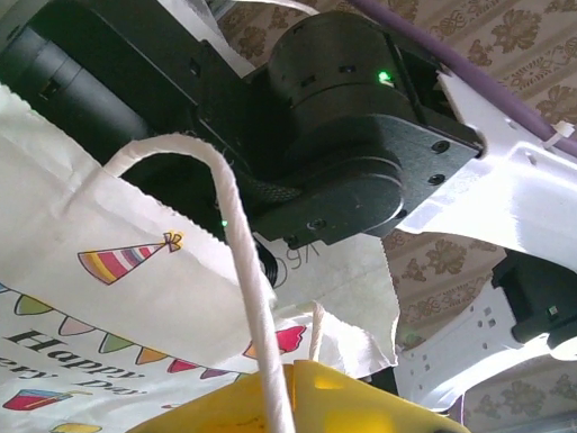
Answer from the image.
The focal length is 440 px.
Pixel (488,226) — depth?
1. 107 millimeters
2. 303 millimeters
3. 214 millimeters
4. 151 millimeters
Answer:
3.
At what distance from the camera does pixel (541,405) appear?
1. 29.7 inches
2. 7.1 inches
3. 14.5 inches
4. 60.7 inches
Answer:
1.
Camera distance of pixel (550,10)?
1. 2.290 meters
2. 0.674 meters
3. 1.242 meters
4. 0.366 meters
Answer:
2.
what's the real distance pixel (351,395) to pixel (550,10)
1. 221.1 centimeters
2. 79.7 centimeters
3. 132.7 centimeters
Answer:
2.
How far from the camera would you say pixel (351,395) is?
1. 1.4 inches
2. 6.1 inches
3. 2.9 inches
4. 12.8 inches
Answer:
3.
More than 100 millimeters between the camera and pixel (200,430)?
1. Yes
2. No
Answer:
2.
